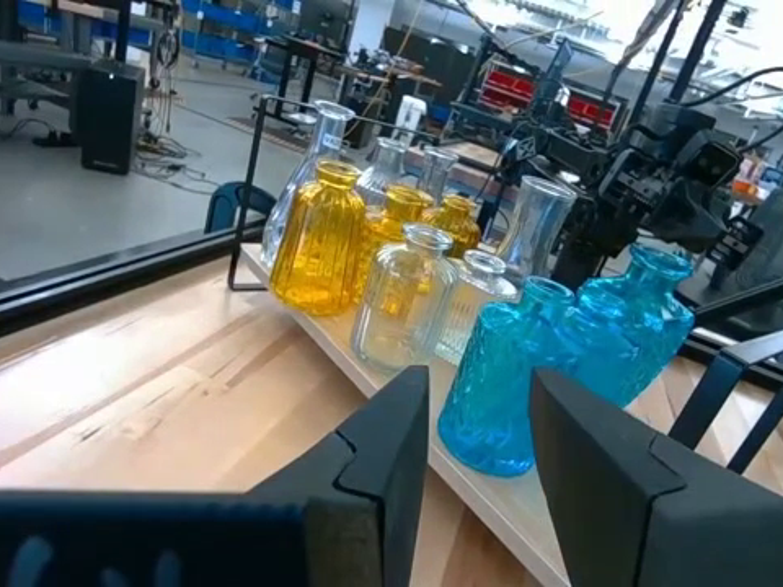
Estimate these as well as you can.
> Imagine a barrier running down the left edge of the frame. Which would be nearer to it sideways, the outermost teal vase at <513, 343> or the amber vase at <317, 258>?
The amber vase.
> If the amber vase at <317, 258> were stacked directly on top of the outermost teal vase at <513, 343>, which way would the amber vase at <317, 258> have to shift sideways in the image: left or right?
Right.
